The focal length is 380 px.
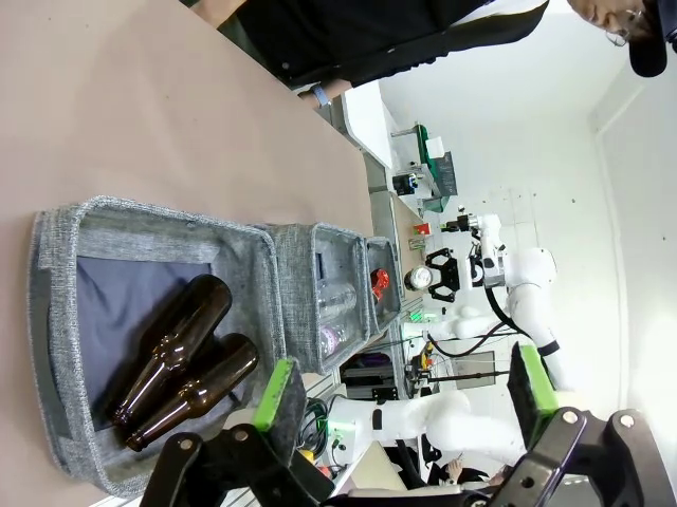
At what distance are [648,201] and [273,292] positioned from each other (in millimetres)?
3052

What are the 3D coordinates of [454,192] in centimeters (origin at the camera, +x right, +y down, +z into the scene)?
(95.7, -54.9, 303.9)

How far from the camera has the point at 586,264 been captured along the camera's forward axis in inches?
111.03

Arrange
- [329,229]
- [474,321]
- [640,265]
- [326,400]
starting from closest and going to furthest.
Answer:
[329,229] → [326,400] → [474,321] → [640,265]

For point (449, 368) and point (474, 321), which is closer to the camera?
point (474, 321)

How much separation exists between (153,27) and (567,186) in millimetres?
3397

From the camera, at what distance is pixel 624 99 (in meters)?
2.25

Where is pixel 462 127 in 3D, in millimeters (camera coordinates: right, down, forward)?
(1155, -1226, 3296)

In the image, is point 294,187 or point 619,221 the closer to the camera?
point 294,187

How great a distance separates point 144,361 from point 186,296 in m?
0.09

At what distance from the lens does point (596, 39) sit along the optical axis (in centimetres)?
187.2

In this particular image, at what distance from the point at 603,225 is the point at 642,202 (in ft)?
1.62

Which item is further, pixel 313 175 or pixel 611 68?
pixel 611 68

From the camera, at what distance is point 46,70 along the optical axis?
9.81 inches

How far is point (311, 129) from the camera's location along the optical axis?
33.19 inches

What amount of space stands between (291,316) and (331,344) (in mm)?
166

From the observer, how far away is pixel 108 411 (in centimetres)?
28.5

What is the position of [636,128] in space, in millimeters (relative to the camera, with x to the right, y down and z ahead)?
(2314, -1018, 2210)

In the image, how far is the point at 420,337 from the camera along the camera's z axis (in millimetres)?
2057

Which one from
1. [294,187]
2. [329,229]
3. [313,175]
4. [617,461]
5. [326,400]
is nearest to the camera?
[617,461]

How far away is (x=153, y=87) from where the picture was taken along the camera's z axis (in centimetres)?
39.3

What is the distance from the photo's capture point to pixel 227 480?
9.5 centimetres

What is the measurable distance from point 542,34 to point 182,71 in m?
2.49
